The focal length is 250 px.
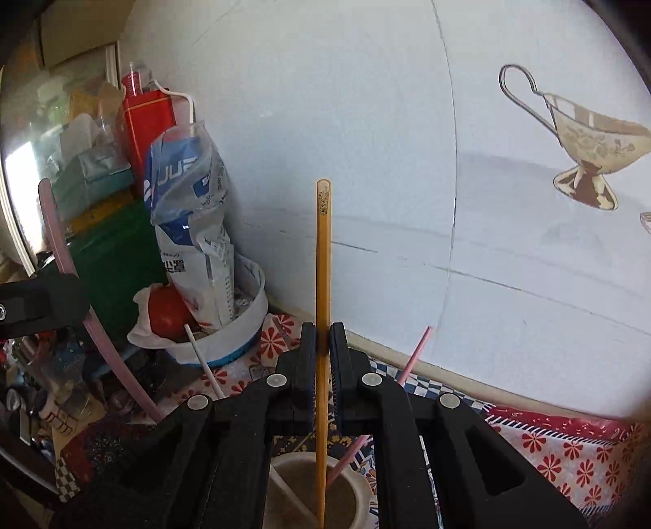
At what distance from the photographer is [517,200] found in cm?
12.3

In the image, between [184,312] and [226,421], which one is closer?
[226,421]

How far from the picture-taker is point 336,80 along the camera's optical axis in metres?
0.158

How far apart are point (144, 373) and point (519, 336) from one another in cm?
46.4

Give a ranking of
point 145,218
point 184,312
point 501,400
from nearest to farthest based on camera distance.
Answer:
point 501,400 → point 184,312 → point 145,218

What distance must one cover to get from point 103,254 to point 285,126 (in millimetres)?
344

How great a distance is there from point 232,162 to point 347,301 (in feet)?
0.755

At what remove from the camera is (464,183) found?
145 millimetres

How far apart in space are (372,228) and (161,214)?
7.45 inches

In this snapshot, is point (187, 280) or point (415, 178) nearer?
point (415, 178)

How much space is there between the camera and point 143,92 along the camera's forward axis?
0.301 meters

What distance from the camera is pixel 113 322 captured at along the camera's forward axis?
0.324 m

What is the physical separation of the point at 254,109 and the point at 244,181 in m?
0.101

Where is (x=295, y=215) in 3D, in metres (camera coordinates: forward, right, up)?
(0.275, -0.025, 0.060)

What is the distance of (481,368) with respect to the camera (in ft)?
0.680

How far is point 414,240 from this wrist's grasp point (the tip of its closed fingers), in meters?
0.119

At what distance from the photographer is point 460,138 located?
129 millimetres

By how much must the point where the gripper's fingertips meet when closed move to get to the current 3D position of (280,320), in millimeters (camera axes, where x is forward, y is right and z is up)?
(228, -56, -39)

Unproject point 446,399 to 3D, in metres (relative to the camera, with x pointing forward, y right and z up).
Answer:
(0.065, 0.041, -0.042)

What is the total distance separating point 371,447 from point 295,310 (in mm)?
226

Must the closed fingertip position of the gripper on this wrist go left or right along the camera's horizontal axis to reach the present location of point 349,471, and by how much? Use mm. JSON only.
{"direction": "right", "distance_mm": 21}

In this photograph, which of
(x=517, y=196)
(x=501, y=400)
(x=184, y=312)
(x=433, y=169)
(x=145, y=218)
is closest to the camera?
(x=517, y=196)

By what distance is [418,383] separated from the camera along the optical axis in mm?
260

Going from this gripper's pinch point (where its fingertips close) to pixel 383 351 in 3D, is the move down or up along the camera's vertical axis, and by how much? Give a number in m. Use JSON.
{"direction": "down", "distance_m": 0.063}

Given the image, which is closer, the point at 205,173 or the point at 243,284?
the point at 205,173

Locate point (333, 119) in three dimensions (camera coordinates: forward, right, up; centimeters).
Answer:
(18.2, 1.3, 12.3)

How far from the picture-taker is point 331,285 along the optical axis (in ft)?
0.978
